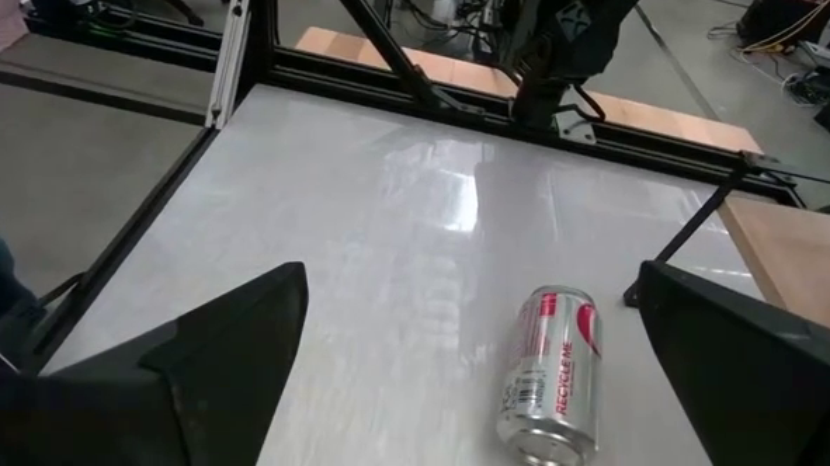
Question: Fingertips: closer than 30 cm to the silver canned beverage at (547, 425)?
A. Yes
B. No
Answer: A. Yes

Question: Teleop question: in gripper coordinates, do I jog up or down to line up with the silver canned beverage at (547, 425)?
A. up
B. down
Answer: B. down

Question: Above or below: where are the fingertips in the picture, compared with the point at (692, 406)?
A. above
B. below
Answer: A. above

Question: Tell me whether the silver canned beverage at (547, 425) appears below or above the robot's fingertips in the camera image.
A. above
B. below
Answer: B. below

